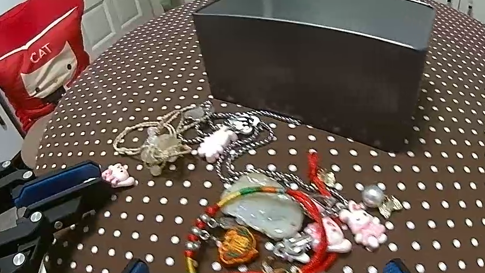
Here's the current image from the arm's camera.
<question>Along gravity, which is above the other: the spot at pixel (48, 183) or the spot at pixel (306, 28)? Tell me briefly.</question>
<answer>The one that's higher is the spot at pixel (306, 28).</answer>
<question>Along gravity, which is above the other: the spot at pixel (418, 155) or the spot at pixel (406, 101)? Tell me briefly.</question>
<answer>The one that's higher is the spot at pixel (406, 101).</answer>
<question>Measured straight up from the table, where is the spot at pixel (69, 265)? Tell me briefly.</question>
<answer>The spot at pixel (69, 265) is 0.0 cm above the table.</answer>
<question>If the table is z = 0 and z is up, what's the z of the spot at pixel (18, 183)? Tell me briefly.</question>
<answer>Relative to the table, the height of the spot at pixel (18, 183) is 3.1 cm.</answer>
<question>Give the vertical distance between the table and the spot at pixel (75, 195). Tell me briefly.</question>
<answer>Measured up from the table, the spot at pixel (75, 195) is at 2.0 cm.</answer>
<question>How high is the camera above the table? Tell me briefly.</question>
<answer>The camera is 12.6 cm above the table.</answer>
